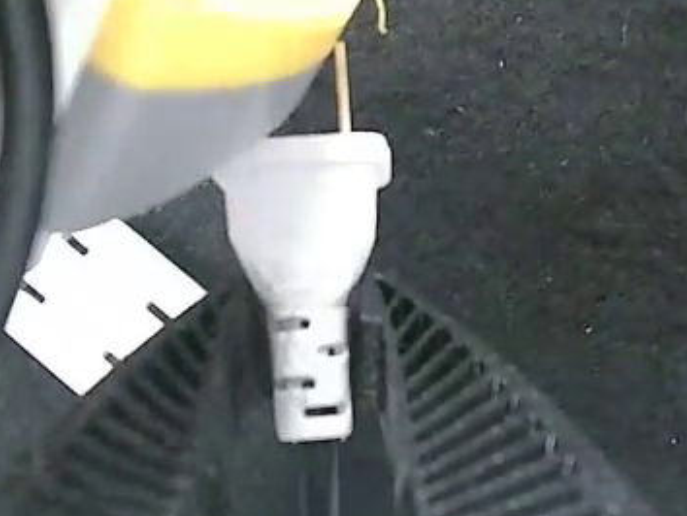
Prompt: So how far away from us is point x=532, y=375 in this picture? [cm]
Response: 18.8

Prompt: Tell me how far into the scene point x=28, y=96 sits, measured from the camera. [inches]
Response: 2.6

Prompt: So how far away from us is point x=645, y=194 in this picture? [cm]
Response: 19.3

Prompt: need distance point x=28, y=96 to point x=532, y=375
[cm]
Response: 14.3

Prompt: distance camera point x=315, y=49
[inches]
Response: 4.1

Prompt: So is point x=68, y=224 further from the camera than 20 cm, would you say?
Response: no

